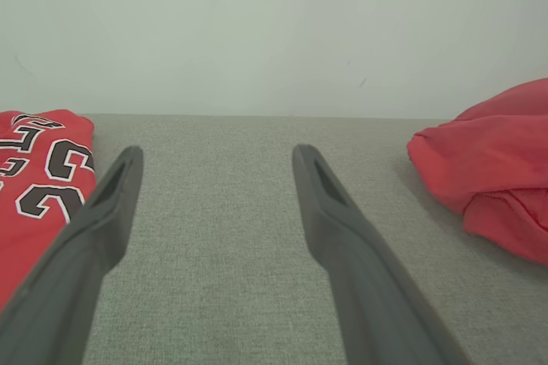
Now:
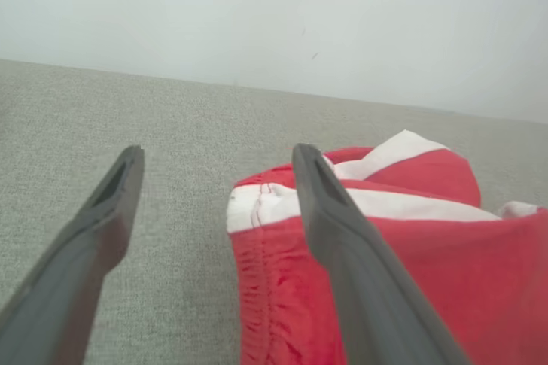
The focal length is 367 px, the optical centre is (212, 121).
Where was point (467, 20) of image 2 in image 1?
[510, 32]
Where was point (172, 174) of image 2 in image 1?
[247, 186]
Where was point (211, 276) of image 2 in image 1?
[285, 255]
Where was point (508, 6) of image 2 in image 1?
out of view
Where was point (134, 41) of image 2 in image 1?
[201, 88]
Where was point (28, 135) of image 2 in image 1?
hidden
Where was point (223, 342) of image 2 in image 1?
[298, 298]
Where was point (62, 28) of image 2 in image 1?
[142, 84]
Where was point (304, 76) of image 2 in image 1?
[356, 102]
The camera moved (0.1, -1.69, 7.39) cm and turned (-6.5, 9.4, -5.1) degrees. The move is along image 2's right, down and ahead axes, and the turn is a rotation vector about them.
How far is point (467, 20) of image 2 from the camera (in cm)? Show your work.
Same point in image 1: (510, 32)
Lens distortion: too large to triangulate
Depth: about 58.0 cm
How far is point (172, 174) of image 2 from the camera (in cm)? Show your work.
Same point in image 1: (247, 186)
Lens distortion: small
With the camera's turn undone = (247, 186) rotated by (6.5, -9.4, 5.1) degrees = (183, 144)
Disparity in y = 144 - 174 = -30 px
Pixels from centre = 144 - 121 = 23 px
Depth = (focal length * move down - pixels from centre * move ahead) / disparity = (367 * (-1.69) - 23 * 7.39) / (-30) = (-620.23 - 169.97) / (-30) = -790.2 / (-30) = 26.3 cm
